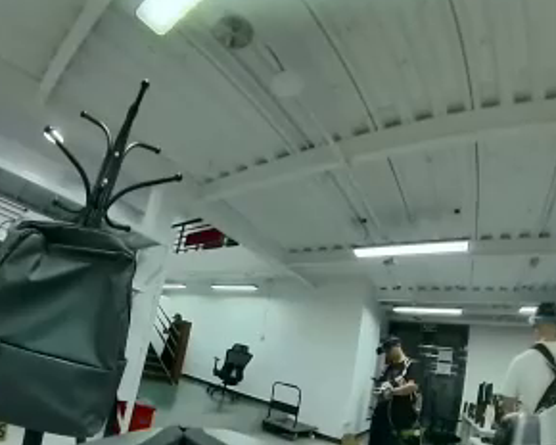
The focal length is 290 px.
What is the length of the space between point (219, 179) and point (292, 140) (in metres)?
0.966

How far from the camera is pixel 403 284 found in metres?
5.265

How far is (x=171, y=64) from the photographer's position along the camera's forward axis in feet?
6.287

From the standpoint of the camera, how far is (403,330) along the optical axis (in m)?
6.101

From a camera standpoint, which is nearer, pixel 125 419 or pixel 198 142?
pixel 125 419

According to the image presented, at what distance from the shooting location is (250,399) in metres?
4.688

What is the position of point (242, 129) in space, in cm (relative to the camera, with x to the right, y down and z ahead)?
(-27.2, -79.2, 249.6)

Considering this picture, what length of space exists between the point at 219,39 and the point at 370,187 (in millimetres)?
2060

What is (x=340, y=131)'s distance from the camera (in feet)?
7.987

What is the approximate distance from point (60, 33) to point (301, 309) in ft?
16.361

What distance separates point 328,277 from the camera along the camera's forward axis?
5.264 meters

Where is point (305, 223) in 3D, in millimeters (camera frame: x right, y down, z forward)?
(352, 9, 3847)

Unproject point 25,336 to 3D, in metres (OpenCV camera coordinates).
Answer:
(-0.417, 0.180, 0.334)

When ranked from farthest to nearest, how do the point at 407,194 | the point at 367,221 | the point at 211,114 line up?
the point at 367,221, the point at 407,194, the point at 211,114

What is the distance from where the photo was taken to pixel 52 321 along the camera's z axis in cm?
38.2

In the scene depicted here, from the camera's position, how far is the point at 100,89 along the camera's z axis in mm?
2055

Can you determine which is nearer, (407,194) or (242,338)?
(407,194)

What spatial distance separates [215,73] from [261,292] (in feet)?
13.852

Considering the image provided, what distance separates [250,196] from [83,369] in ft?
10.224

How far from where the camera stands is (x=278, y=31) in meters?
1.716

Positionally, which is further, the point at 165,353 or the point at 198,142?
the point at 165,353

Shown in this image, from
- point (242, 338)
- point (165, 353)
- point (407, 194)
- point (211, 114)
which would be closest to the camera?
point (211, 114)

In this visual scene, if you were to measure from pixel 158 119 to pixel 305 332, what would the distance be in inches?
160.29
